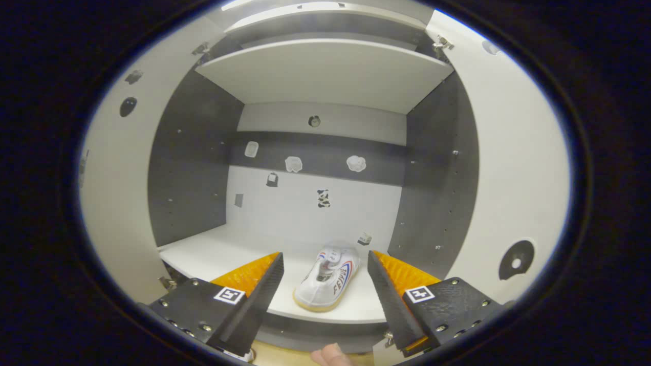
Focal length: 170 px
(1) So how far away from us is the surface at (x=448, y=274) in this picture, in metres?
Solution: I'd say 0.125 metres.
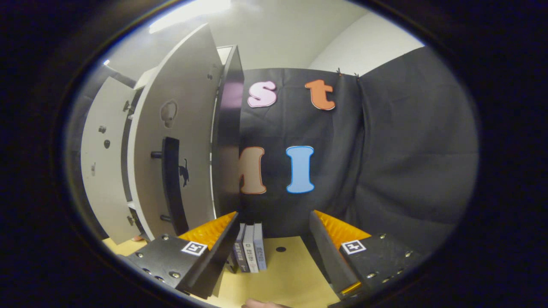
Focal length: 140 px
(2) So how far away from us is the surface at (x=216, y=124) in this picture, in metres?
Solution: I'd say 0.340 metres.
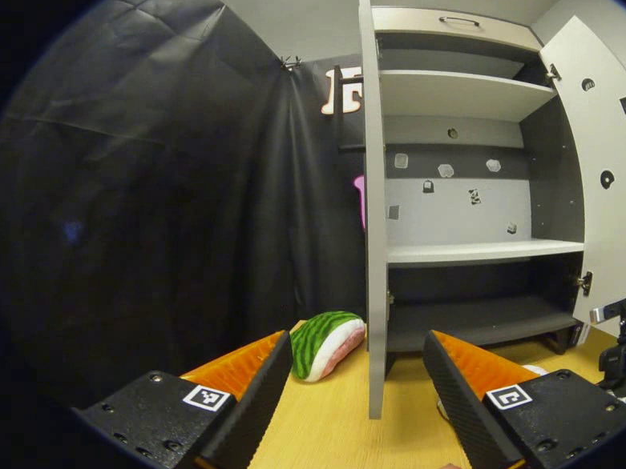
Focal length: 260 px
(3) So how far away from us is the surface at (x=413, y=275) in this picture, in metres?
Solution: I'd say 0.650 metres.
